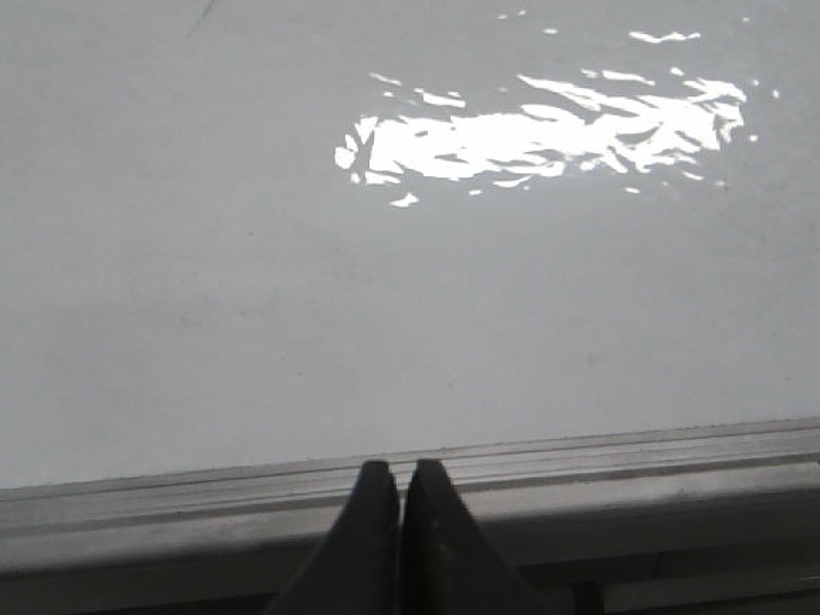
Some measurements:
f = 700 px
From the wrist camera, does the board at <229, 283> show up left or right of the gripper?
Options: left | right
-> left
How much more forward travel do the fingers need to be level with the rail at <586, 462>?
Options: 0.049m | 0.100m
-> 0.049m
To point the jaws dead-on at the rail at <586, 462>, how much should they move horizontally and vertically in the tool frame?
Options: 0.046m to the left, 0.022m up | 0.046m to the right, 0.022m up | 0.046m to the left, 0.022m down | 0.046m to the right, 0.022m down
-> 0.046m to the right, 0.022m down
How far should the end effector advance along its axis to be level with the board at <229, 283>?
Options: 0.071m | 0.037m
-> 0.071m
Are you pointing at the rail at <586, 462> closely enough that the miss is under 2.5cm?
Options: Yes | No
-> No
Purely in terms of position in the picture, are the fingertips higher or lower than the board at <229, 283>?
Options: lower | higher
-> lower
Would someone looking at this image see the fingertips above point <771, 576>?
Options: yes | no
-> yes
